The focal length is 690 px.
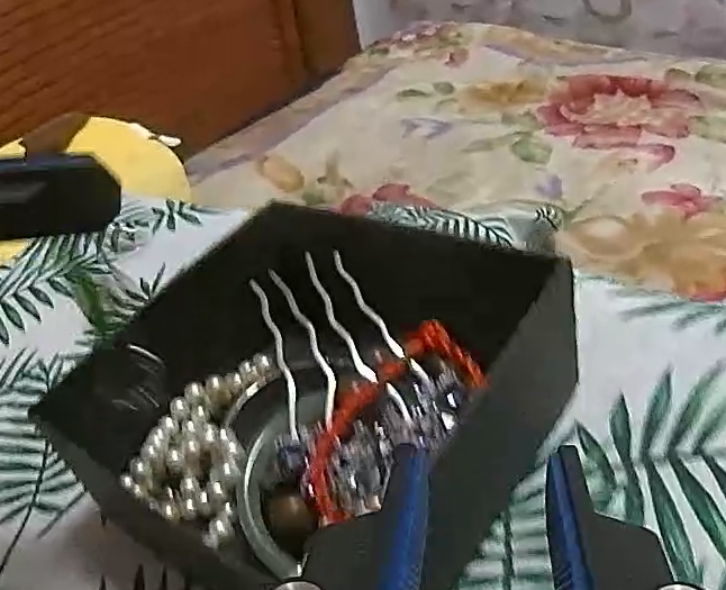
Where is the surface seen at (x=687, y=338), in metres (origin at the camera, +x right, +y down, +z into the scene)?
(0.116, 0.016, 0.231)

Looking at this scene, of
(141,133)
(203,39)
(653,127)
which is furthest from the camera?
(203,39)

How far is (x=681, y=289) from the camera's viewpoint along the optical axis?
66.1cm

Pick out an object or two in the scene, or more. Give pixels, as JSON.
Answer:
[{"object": "red cord", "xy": [450, 352]}]

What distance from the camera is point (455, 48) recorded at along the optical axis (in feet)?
4.306

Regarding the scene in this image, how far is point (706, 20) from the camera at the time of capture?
170.0 cm

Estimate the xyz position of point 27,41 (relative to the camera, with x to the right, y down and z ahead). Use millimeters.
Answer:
(-498, -357, 871)

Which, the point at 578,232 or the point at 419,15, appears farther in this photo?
the point at 419,15

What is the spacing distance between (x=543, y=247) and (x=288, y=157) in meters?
0.433

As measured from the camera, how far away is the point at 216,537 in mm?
205

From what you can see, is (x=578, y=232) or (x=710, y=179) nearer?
(x=578, y=232)

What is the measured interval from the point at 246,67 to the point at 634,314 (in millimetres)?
1152

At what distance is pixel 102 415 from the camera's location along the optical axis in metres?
0.224

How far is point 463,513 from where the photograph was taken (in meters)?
0.173

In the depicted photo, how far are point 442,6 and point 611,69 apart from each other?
3.740ft

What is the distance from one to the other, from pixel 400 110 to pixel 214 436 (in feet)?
3.207

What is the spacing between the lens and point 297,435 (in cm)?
20.1

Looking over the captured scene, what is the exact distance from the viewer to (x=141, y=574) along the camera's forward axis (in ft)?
0.696
